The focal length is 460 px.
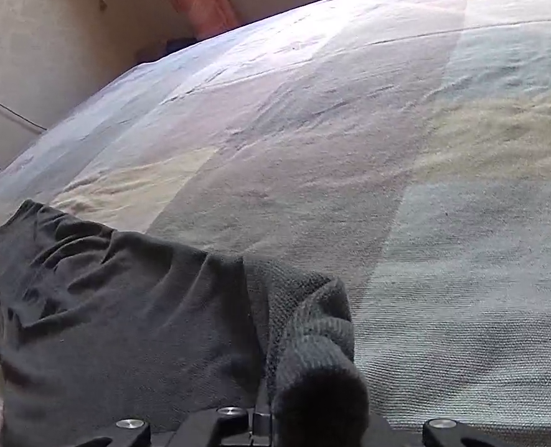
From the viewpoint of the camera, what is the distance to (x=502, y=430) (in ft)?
0.498

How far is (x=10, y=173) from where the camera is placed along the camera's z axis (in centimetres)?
119.8

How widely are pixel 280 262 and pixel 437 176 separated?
12.3 cm

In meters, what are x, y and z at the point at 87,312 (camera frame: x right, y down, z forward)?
(-0.156, 0.070, 0.358)

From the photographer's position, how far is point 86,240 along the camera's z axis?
18.88 inches

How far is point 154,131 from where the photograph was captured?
28.36 inches

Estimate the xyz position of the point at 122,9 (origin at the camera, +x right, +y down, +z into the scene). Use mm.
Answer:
(-914, -1321, 2509)

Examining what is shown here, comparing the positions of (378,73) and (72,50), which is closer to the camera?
(378,73)

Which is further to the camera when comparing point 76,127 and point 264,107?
point 76,127

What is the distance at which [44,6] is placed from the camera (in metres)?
2.126

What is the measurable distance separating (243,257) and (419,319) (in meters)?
0.142

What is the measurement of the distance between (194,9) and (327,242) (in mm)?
2467

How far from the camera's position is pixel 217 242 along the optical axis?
13.98 inches

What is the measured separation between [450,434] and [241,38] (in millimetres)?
1341

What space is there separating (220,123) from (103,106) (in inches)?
33.28

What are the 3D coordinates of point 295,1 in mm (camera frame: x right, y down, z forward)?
(99, -1201, 2301)

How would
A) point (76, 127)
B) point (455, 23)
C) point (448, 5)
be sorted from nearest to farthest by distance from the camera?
1. point (455, 23)
2. point (448, 5)
3. point (76, 127)

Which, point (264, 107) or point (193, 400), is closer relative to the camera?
point (193, 400)

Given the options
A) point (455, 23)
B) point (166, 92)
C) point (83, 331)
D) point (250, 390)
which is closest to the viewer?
point (250, 390)

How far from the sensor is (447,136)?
13.49 inches

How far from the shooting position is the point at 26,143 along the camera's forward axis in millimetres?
2048

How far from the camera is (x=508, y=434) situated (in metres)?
0.150

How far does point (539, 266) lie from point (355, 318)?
101mm
